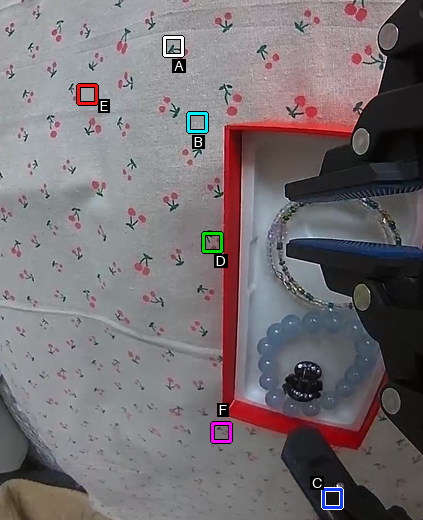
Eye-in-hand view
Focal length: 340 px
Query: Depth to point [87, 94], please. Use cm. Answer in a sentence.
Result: The depth is 21.8 cm.
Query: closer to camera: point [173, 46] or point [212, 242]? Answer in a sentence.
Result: Point [173, 46] is nearer.
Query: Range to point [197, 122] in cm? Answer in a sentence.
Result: It's about 19.0 cm away.
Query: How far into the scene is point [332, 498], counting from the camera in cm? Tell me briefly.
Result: Roughly 11.1 cm from the viewpoint.
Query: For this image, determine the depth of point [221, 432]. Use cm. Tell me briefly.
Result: Close to 30.1 cm.
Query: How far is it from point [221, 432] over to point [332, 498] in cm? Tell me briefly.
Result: approx 20.6 cm
